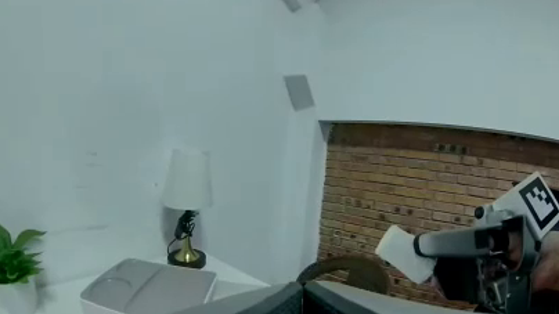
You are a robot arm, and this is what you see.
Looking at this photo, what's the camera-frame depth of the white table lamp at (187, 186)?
57.0 centimeters
